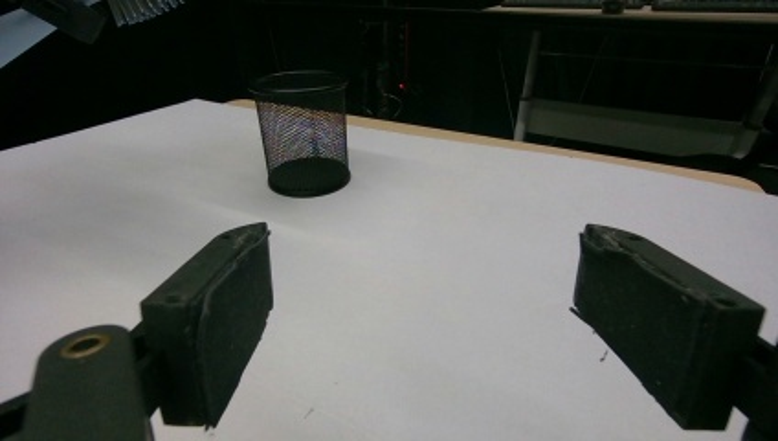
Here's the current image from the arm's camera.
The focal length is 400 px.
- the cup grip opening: 8cm
